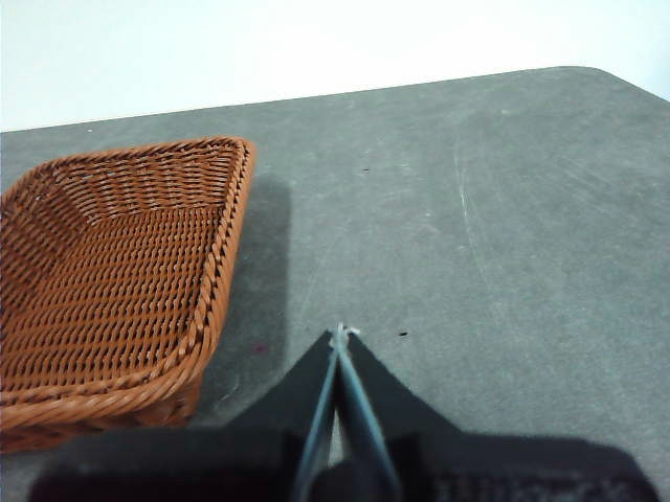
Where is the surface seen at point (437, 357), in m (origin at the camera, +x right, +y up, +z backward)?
(0.054, -0.062, -0.273)

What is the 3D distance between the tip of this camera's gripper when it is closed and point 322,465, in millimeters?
39

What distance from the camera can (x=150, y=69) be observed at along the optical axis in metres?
0.677

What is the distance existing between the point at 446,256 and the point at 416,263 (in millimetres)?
24

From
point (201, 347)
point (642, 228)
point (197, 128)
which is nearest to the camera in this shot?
point (201, 347)

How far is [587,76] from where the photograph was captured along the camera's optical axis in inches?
26.83

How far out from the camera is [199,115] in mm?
689

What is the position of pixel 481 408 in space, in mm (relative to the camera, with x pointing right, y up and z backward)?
(71, -82, -243)

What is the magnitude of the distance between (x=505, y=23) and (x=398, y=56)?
158mm

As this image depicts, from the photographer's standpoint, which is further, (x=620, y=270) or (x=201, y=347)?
(x=620, y=270)

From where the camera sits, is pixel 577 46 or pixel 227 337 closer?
pixel 227 337

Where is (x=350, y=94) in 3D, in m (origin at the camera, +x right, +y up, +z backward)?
(0.010, 0.233, -0.710)

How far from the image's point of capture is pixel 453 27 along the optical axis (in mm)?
682

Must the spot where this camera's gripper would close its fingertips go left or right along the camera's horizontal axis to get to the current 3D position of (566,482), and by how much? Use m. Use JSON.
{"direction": "right", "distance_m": 0.025}

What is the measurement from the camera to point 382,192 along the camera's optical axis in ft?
1.460

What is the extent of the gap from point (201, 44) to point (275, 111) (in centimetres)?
13.6

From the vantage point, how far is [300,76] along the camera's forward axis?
2.302 ft

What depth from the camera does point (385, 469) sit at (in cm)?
7.3

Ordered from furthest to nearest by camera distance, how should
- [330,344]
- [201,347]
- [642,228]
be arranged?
[642,228]
[201,347]
[330,344]

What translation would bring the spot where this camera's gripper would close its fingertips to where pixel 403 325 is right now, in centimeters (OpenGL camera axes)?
(3.8, -2.2, -16.3)

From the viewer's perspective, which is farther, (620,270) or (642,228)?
(642,228)

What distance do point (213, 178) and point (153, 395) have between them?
10.19 inches

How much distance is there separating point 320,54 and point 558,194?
0.422 m

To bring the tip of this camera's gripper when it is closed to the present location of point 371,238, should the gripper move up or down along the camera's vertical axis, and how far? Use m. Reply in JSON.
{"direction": "up", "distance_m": 0.034}

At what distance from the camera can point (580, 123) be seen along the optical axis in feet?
1.755

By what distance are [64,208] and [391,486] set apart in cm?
41.3

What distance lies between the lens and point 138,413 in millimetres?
217
